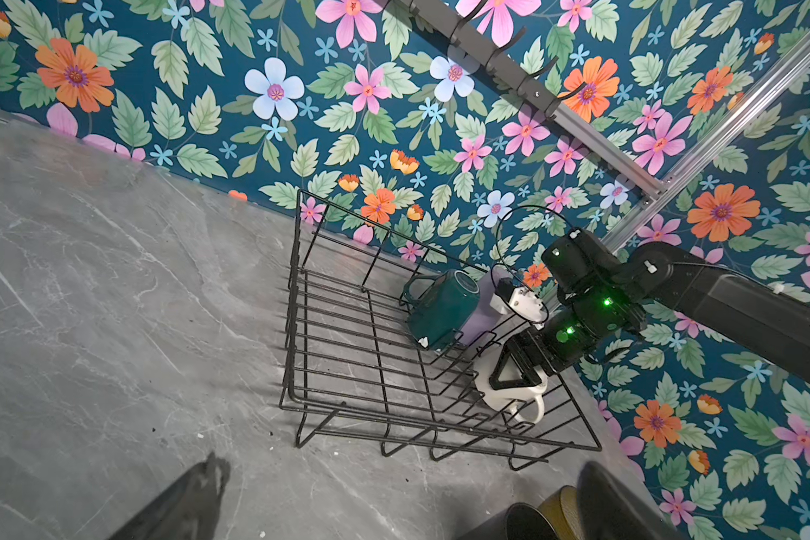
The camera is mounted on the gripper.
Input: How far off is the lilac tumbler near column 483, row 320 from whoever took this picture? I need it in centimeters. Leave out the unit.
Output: 62.5
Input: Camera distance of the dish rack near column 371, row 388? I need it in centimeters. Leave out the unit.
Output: 51.0
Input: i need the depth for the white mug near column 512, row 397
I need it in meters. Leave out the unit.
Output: 0.520
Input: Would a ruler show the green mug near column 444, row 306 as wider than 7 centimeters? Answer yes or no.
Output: Yes
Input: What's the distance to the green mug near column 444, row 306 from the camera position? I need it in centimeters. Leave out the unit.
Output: 55.7
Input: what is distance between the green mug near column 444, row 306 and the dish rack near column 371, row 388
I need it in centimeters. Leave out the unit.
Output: 15.5
